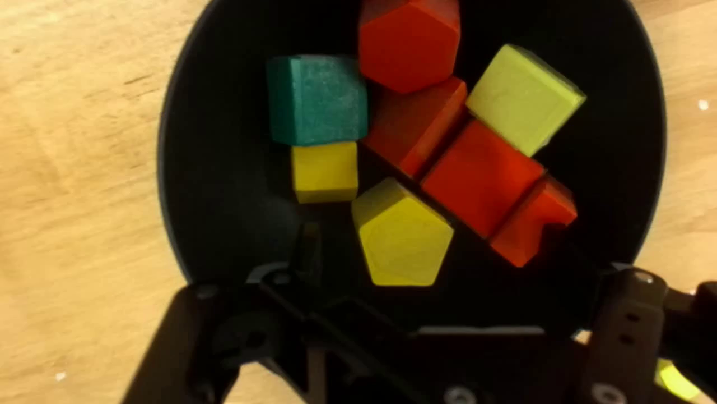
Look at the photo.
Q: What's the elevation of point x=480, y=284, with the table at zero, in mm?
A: 31 mm
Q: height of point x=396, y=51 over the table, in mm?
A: 37 mm
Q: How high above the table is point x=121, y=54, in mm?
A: 0 mm
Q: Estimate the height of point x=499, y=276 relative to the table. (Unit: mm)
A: 32 mm
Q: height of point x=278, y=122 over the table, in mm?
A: 29 mm
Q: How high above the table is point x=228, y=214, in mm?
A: 41 mm
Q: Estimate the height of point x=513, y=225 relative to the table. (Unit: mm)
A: 49 mm
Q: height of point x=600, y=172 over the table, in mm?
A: 46 mm
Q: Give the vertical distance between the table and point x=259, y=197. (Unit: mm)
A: 23 mm
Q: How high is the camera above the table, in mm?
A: 197 mm
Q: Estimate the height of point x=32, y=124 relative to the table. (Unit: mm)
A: 0 mm
